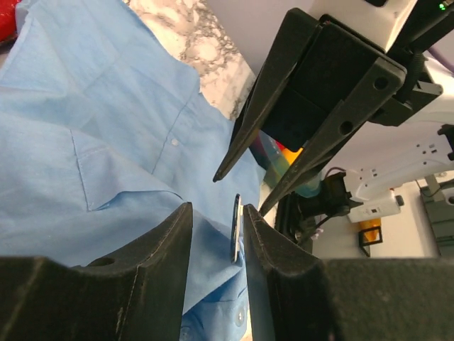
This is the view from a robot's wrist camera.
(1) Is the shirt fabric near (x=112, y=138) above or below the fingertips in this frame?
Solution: Above
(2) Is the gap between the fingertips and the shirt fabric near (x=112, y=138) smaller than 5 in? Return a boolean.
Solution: False
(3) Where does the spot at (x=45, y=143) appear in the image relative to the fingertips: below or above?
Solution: Above
